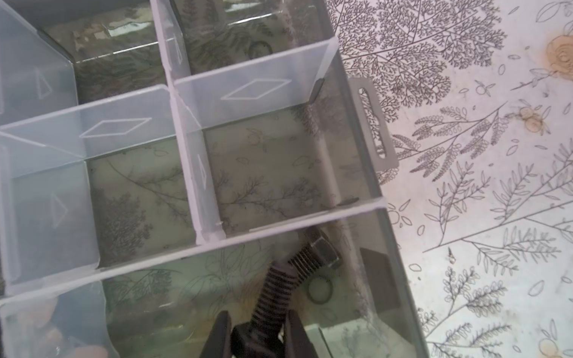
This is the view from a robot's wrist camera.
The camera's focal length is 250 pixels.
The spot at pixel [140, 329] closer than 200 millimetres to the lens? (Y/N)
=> Y
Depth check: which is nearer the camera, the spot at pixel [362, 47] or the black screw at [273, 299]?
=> the black screw at [273, 299]
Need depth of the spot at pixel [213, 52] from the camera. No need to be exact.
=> Estimated at 164 millimetres.
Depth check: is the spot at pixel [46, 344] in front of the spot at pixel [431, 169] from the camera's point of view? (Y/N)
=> Y
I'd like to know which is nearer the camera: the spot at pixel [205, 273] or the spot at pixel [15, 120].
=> I'd say the spot at pixel [15, 120].
